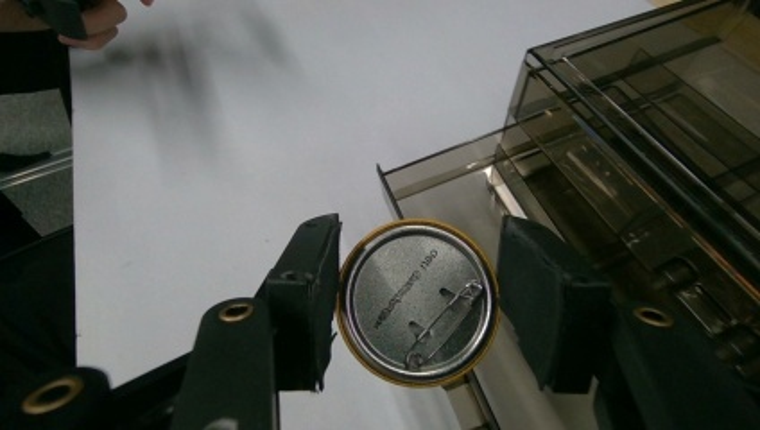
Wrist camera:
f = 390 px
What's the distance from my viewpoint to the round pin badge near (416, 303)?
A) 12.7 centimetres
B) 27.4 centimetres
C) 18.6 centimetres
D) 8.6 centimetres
D
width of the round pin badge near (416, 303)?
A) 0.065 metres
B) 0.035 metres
B
